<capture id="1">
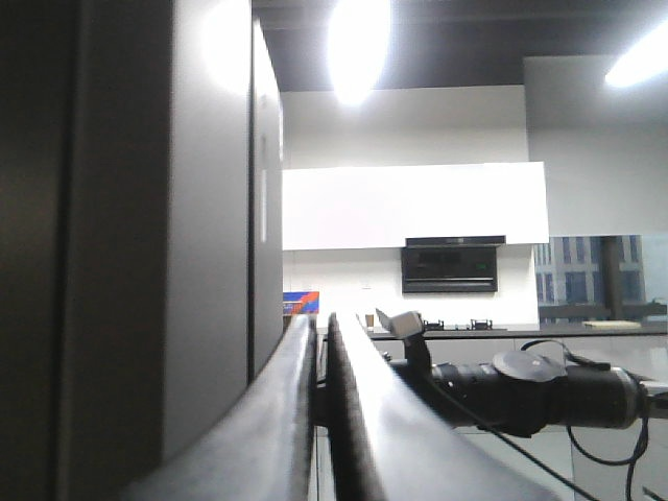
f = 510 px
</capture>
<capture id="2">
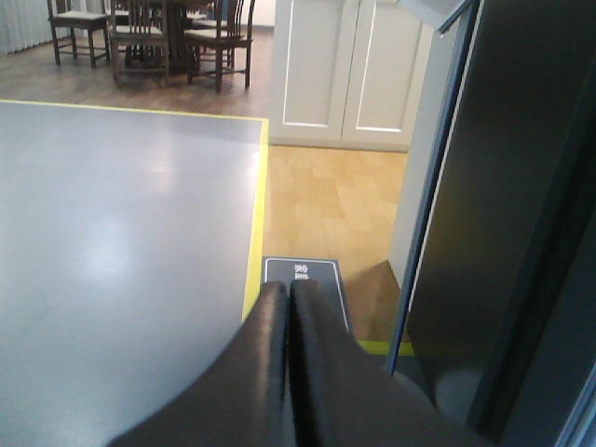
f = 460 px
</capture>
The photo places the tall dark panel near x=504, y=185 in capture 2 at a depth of 35.6 inches.
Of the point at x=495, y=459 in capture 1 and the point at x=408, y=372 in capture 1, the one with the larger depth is the point at x=408, y=372 in capture 1.
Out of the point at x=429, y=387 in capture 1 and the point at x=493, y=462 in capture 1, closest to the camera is the point at x=493, y=462 in capture 1.
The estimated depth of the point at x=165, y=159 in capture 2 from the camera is 105.8 inches.
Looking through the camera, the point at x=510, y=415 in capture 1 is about 19.2 inches away.
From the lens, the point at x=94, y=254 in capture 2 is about 70.1 inches away.
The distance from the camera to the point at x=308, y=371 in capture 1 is 3.6 inches.
